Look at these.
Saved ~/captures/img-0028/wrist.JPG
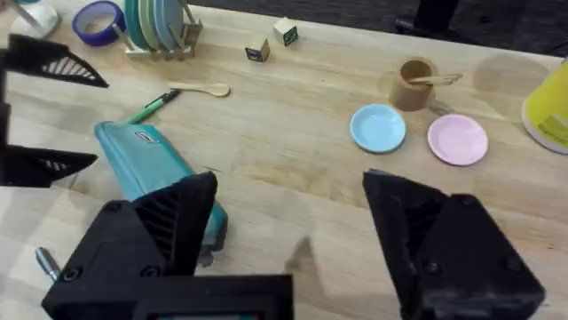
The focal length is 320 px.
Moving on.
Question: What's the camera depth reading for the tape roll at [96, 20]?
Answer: 65.7 centimetres

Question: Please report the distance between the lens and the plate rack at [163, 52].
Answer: 58.1 centimetres

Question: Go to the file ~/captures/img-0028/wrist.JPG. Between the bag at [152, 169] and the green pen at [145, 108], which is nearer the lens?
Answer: The bag

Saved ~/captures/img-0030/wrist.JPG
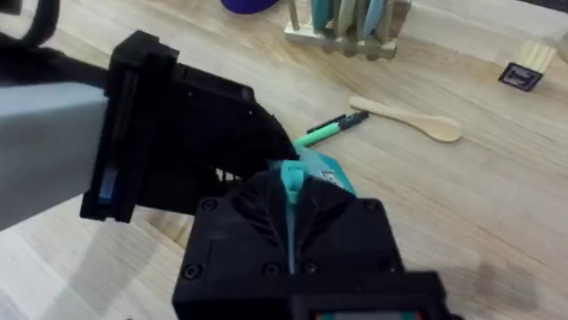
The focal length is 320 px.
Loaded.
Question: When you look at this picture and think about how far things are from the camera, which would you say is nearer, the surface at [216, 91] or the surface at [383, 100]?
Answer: The surface at [216, 91]

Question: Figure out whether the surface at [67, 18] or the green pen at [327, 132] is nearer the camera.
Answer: The green pen at [327, 132]

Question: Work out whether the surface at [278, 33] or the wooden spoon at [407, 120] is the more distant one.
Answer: The surface at [278, 33]

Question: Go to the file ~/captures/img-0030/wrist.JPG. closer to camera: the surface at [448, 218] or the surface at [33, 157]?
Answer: The surface at [33, 157]

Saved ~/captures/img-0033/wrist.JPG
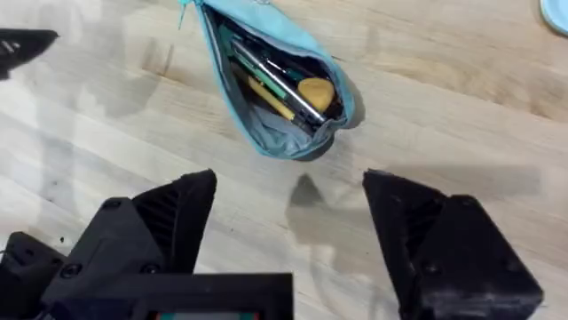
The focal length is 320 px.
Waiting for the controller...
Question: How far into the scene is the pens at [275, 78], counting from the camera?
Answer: 36.4 centimetres

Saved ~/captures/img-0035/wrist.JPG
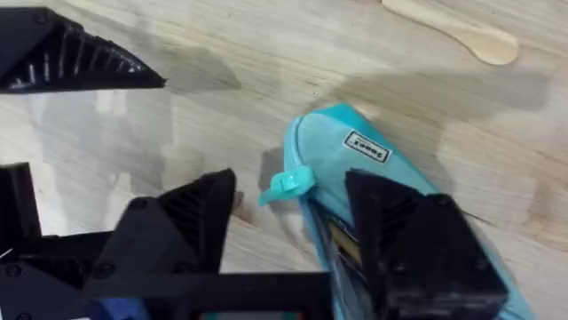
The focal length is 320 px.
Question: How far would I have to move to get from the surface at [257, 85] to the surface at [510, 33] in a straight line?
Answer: 20.9 centimetres

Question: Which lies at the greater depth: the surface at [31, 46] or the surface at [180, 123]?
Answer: The surface at [180, 123]

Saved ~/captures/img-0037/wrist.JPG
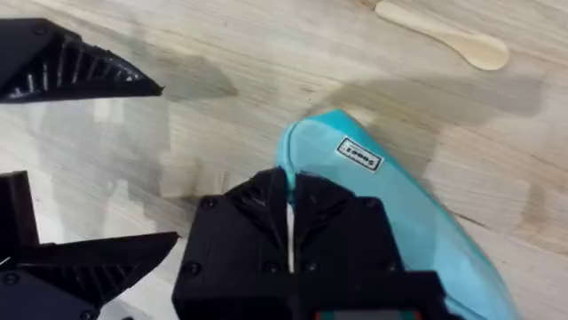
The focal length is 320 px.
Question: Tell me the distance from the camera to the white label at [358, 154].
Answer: 23.2 centimetres

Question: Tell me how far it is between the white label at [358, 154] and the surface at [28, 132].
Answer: 37.8 centimetres

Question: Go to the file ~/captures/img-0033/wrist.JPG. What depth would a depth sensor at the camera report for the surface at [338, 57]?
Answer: 38.5 centimetres

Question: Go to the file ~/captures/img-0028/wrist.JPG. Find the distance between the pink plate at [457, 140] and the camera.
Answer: 45.9 centimetres

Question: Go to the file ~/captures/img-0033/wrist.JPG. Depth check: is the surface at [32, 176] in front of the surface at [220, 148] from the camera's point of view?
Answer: Nope

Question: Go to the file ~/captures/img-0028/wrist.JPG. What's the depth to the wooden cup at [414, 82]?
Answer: 45.7 centimetres

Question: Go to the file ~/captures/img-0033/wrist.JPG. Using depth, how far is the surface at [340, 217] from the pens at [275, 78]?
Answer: 17.4 centimetres

